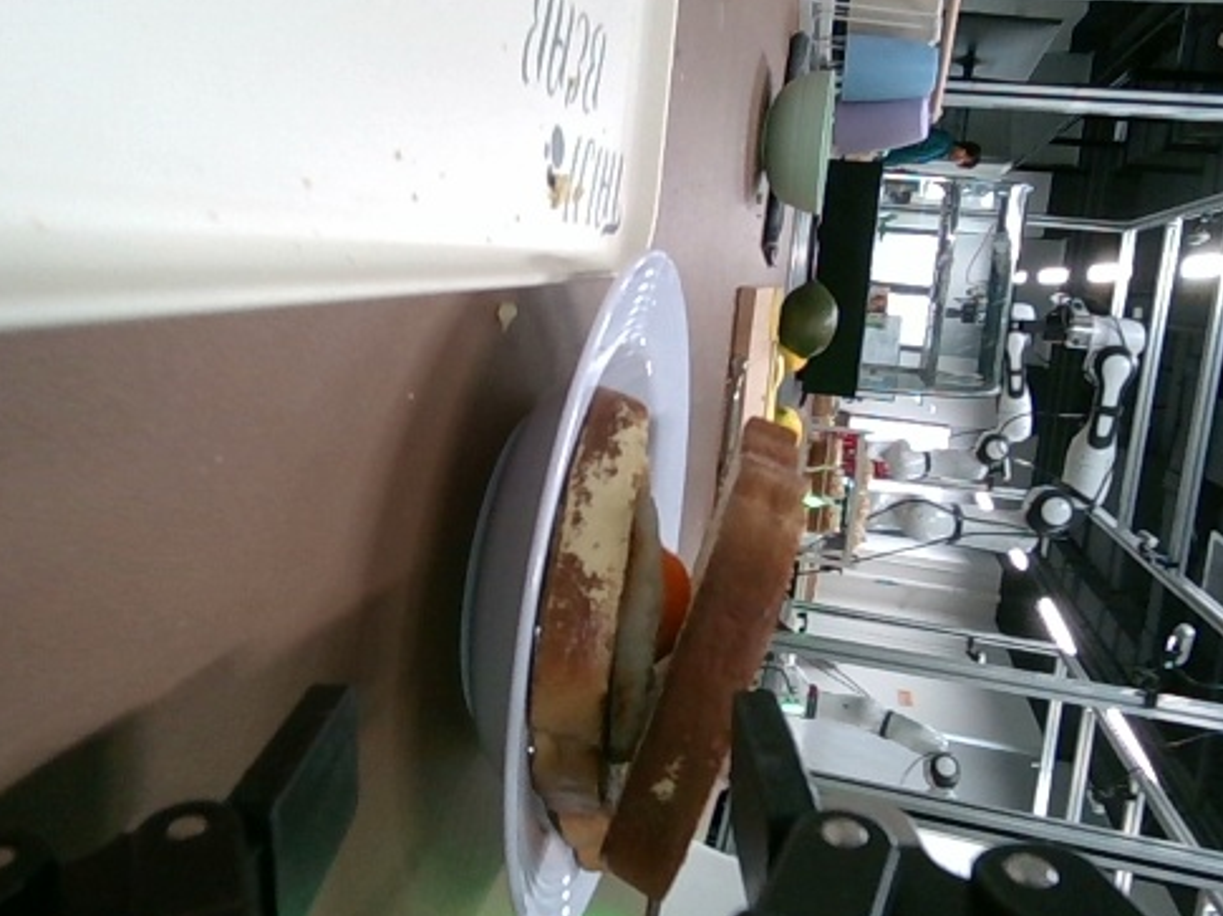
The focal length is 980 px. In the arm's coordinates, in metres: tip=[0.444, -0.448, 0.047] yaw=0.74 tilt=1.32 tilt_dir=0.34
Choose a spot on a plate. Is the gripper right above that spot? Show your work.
Plate: at (492, 606)
Going straight down, the gripper lands at: (264, 709)
Error right in the picture ~ 0.068 m
Error up in the picture ~ -0.027 m (measured in the arm's xy plane; from this camera angle, the point appears above the landing spot)
Picture right, in the arm's axes = (cos(yaw), sin(yaw)) = (cos(0.74), sin(0.74)) = (0.738, 0.674)
Picture up, in the arm's axes = (-sin(yaw), cos(yaw)) = (-0.674, 0.738)
Move = error right * picture right + error up * picture up = 0.068 * (0.738, 0.674) + (-0.027) * (-0.674, 0.738) = (0.068, 0.026) m
Goal = tip + move = (0.444, -0.448) + (0.068, 0.026) = (0.512, -0.422) m
Length of the move = sqrt(0.068**2 + 0.026**2) = 0.073 m
Lined up (within 0.02 m)? 0.073 >= 0.02, so no
